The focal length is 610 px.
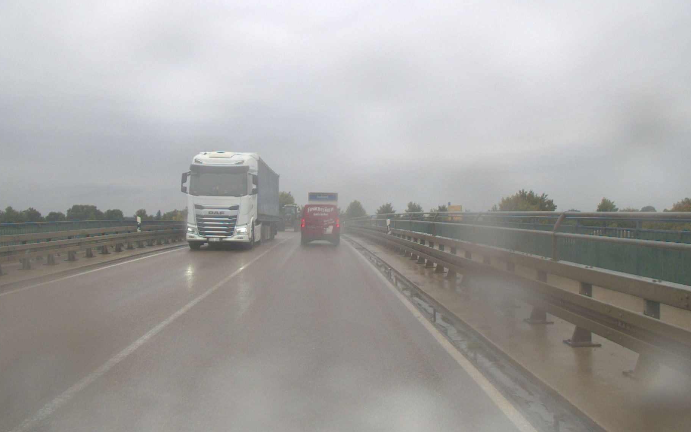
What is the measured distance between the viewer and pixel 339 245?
27.9 metres

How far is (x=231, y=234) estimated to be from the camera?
24.5 meters

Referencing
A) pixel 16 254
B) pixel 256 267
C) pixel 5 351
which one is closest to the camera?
pixel 5 351

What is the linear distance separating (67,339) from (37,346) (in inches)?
13.5

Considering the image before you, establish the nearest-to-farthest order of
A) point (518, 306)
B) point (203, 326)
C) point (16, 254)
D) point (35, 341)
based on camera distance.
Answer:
point (35, 341)
point (203, 326)
point (518, 306)
point (16, 254)

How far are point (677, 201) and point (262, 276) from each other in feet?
247

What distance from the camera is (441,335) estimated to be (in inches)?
295

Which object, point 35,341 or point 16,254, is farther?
point 16,254

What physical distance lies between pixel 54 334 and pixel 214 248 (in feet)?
56.3

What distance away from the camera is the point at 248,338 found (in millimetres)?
7238

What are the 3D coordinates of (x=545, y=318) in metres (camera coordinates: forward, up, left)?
(7.91, -1.26, -2.58)

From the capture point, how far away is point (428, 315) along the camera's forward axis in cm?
885

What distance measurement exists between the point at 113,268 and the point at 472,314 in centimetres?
1048

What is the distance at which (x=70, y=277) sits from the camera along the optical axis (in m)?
13.6

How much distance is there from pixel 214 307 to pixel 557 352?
547 centimetres

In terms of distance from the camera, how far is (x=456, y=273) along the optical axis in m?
13.3

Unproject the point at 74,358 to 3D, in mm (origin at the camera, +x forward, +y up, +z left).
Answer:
(6177, -1367, 2735)

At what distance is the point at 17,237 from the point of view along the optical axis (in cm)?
1406

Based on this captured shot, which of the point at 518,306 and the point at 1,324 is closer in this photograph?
the point at 1,324

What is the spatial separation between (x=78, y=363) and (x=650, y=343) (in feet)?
17.0

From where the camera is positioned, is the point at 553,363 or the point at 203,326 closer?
the point at 553,363

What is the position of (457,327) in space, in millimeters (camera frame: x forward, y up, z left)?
(7905, -1379, -1447)

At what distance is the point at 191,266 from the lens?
1634 cm
